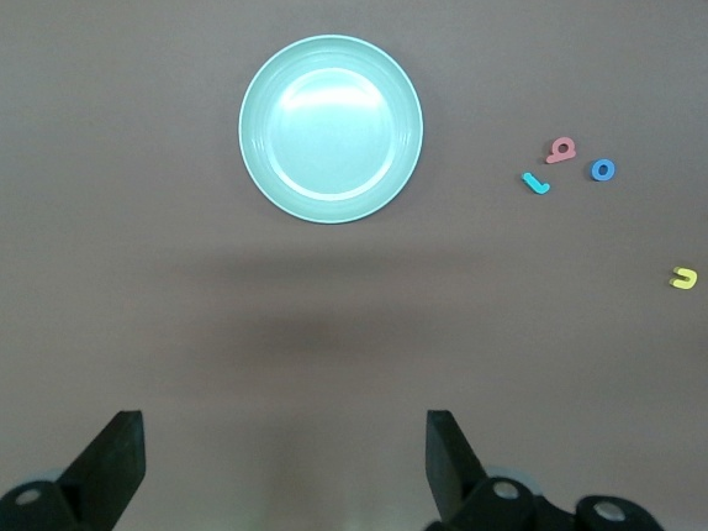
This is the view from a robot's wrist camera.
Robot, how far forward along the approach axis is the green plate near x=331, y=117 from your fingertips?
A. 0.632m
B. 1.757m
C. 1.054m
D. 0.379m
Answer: D
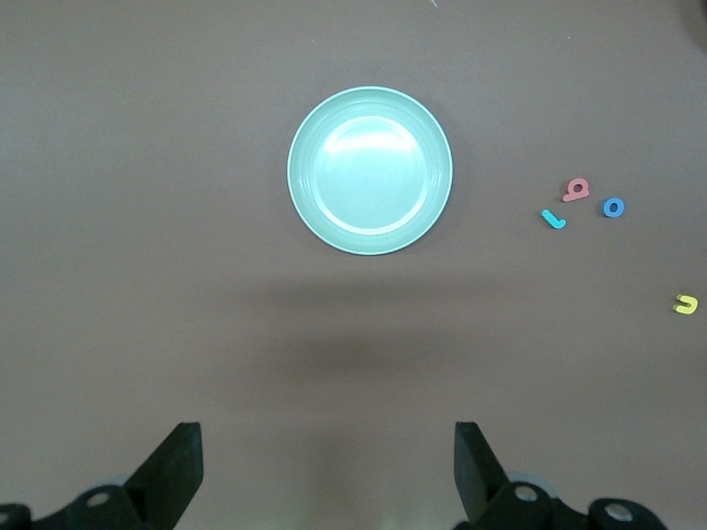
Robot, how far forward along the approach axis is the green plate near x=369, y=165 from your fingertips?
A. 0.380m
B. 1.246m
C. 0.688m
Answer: A
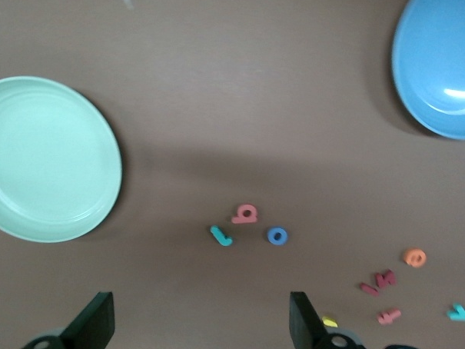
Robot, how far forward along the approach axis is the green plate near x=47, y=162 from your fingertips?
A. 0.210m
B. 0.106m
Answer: A
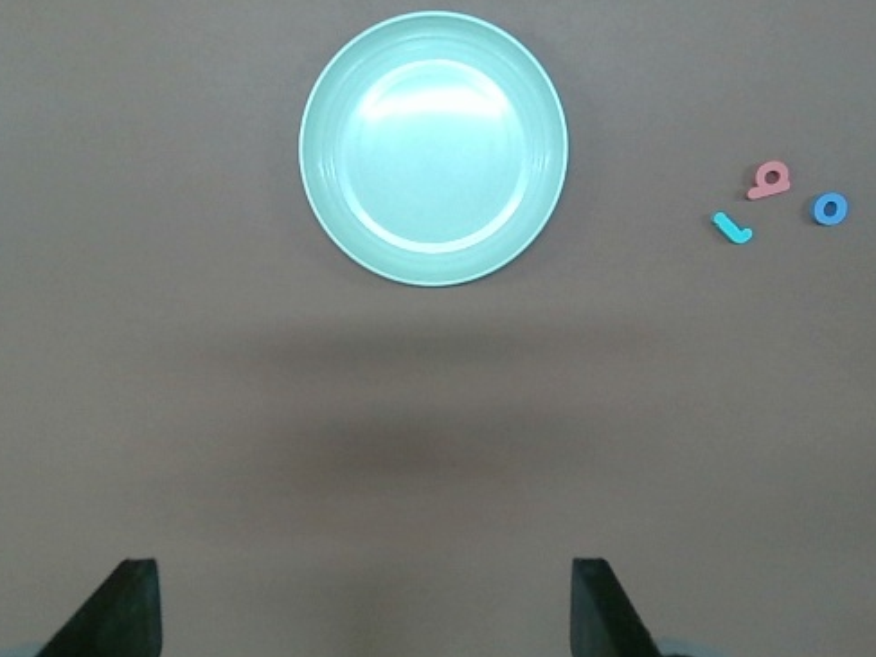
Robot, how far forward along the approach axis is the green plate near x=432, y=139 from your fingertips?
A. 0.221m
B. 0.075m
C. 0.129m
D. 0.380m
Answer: D
